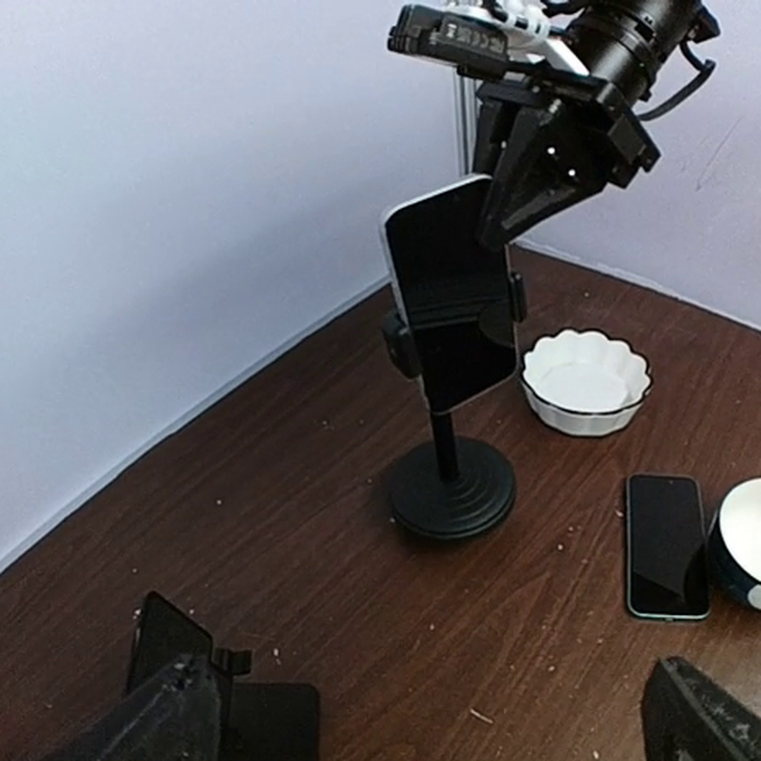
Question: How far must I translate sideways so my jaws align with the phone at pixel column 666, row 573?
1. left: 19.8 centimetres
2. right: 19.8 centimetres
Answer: 2

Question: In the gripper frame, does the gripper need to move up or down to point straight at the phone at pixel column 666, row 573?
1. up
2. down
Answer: 2

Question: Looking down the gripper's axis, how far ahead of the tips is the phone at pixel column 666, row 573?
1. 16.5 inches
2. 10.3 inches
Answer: 2

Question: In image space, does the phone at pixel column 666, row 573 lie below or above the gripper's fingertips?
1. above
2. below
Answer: 1

